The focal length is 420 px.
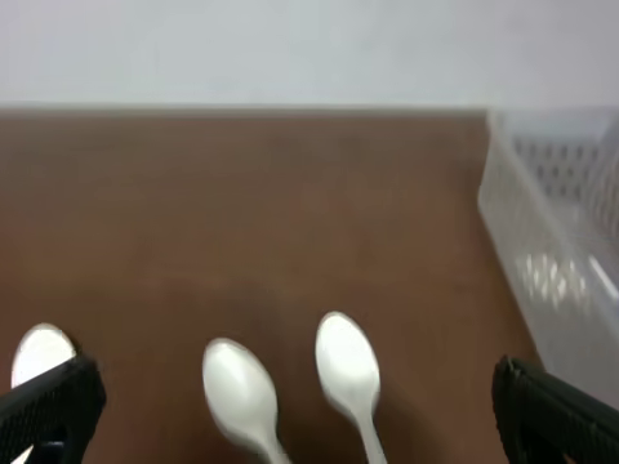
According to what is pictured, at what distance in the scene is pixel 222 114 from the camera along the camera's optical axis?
58.2 cm

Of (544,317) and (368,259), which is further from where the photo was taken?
(368,259)

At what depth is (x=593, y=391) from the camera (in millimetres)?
221

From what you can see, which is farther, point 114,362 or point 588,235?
point 588,235

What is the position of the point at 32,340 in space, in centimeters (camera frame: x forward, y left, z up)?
(26.2, 18.0, -7.1)

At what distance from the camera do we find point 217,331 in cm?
29.0

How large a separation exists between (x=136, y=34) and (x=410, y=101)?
14.79 inches

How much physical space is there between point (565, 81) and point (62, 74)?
68.5cm

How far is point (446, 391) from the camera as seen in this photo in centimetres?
26.1

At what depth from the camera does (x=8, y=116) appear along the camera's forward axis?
570 mm

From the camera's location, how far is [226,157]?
19.13 inches

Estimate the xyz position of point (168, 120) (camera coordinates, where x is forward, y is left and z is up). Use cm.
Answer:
(56.4, 19.4, 15.3)

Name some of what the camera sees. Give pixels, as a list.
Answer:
- clear container (579, 245)

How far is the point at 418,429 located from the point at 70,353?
0.718 ft

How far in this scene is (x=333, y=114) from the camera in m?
0.587

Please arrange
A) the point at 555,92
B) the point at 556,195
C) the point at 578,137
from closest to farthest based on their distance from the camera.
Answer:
the point at 578,137 < the point at 556,195 < the point at 555,92

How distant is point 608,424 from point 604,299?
0.605 ft

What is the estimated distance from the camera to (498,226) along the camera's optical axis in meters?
0.363
